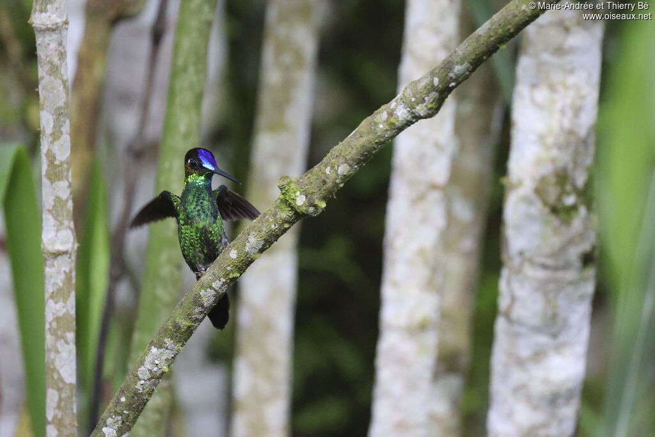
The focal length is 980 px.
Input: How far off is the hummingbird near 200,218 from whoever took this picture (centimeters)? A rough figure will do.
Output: ~51 cm.
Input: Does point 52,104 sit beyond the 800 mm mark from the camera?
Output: No.
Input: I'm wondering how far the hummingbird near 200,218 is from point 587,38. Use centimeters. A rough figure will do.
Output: ~31 cm.
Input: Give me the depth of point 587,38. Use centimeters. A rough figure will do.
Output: ~66 cm.
